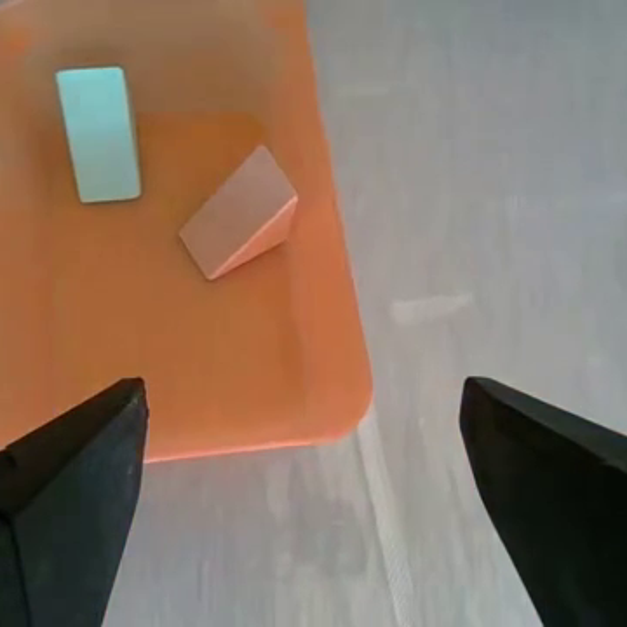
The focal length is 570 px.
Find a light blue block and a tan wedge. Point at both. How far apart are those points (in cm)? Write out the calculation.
Light blue block: at (96, 134), depth ≈ 25.2 cm
Tan wedge: at (239, 213), depth ≈ 24.5 cm
Difference across the image ≈ 7.3 cm
Depth difference = 25.2 - 24.5 = 0.7 cm
Distance = √(difference across the image² + depth difference²) = √(7.3² + 0.7²) = 7.3 cm
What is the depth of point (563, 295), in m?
0.267
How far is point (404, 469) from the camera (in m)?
0.240
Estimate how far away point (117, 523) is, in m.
0.089
